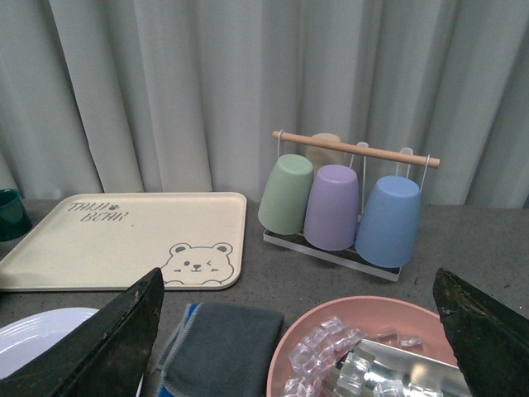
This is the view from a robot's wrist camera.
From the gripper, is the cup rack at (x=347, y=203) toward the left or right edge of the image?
right
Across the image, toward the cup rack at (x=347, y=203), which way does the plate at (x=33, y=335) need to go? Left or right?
right
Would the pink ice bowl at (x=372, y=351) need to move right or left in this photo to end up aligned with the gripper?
left
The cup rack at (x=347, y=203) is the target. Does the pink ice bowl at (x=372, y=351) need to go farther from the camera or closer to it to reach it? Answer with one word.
farther
